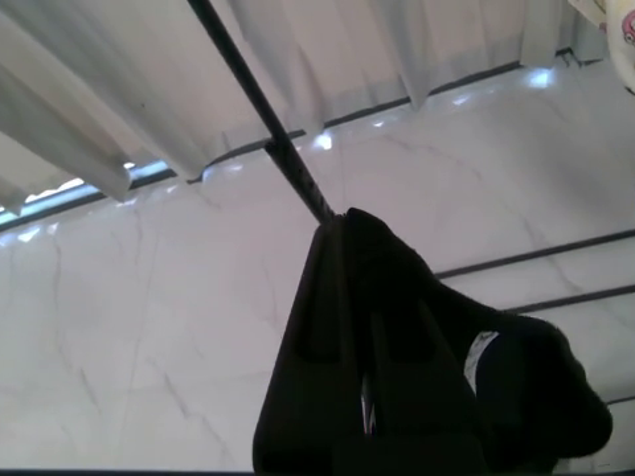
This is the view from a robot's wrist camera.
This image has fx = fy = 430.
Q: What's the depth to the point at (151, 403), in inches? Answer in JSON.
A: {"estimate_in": 53.3}
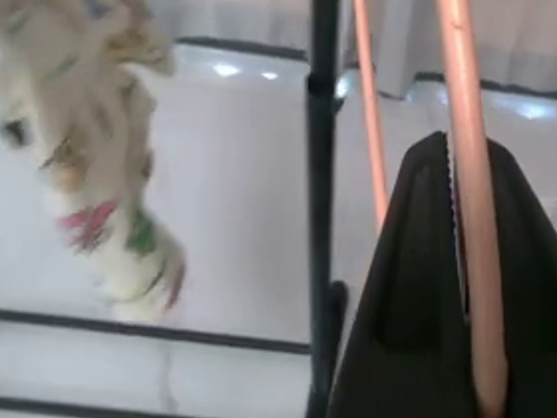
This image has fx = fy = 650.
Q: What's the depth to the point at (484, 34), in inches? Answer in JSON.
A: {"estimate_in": 53.3}
